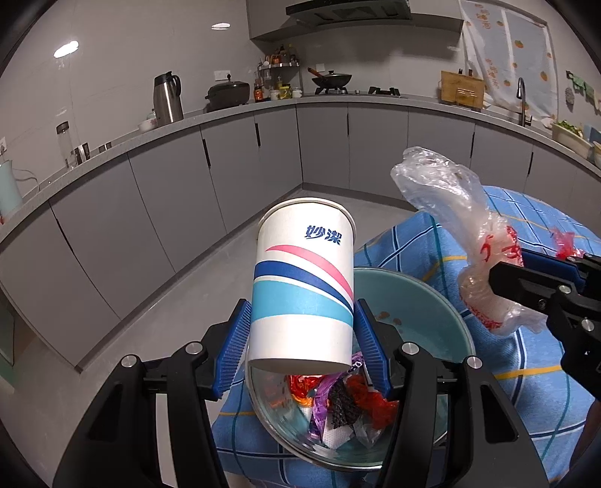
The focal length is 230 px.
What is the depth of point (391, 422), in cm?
23.2
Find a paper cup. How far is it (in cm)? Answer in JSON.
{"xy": [301, 319], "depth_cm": 9.5}
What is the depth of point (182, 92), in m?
1.239
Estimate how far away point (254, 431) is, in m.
0.281
